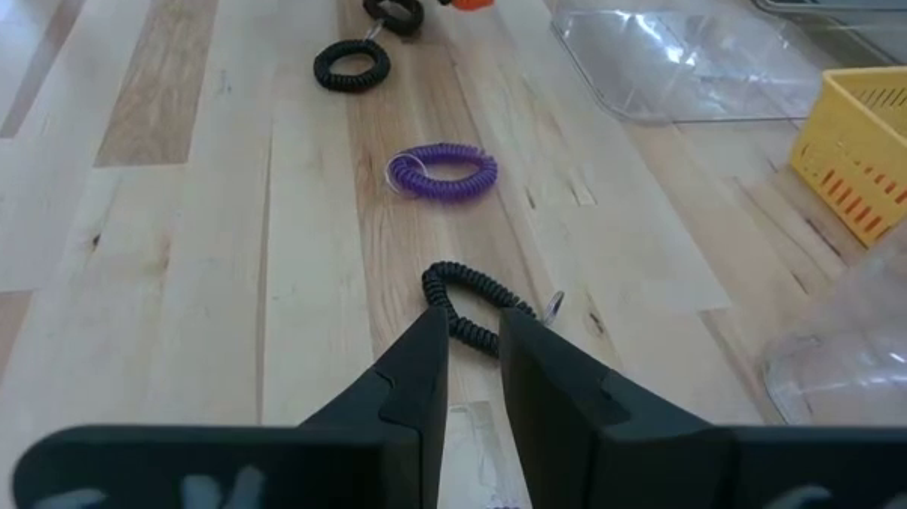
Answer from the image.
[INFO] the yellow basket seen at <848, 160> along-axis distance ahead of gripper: 17 centimeters
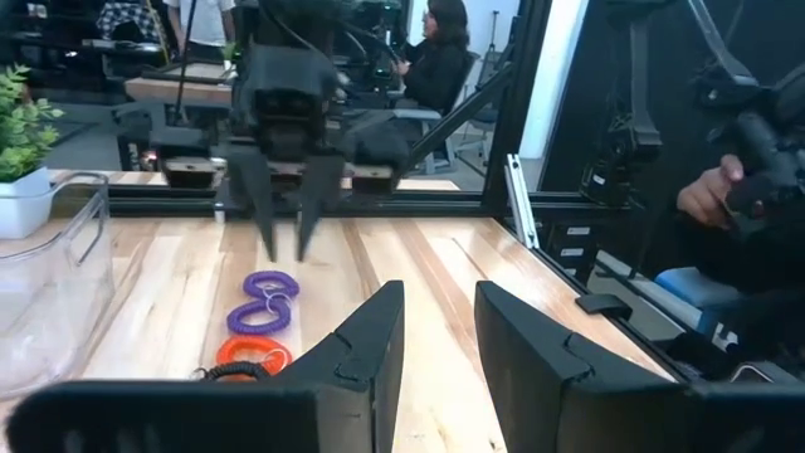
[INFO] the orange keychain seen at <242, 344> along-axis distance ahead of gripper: 19 centimeters
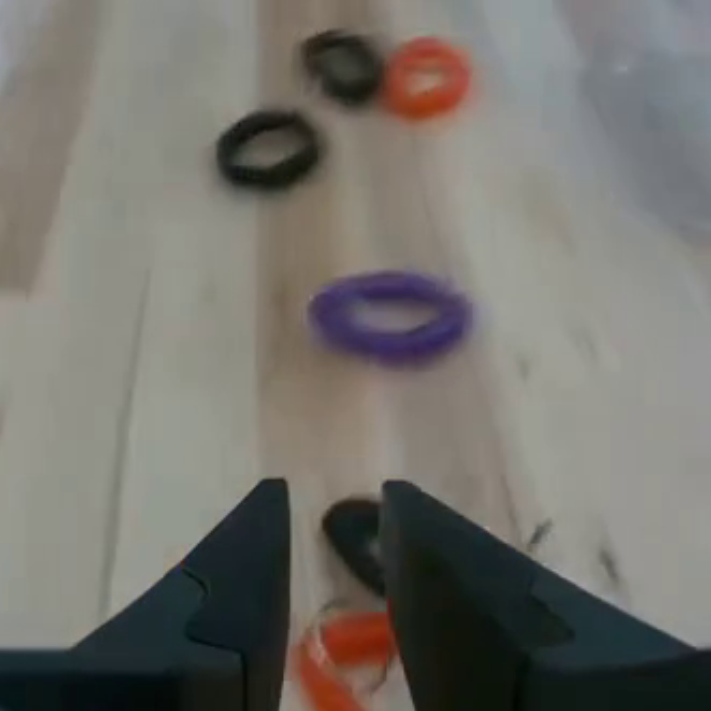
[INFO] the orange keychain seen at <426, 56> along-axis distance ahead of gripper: 30 centimeters
